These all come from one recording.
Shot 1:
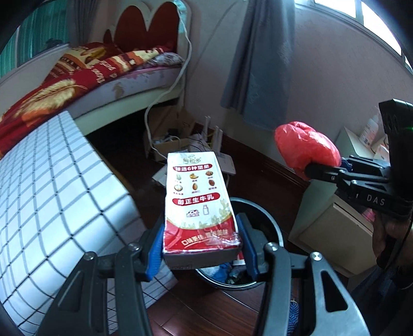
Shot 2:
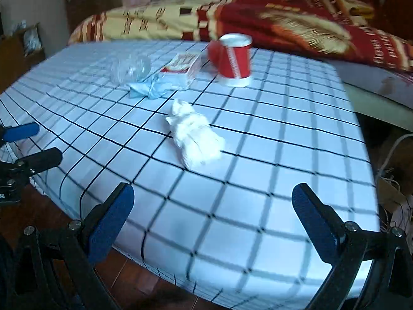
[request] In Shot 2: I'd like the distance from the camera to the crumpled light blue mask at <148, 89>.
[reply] 29.5 cm
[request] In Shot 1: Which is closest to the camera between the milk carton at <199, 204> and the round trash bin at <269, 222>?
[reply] the milk carton
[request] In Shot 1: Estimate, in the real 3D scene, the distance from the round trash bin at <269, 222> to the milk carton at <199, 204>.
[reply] 33.4 cm
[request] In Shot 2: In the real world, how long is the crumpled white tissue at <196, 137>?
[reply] 7.6 cm
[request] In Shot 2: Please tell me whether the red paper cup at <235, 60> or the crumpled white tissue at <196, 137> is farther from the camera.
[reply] the red paper cup
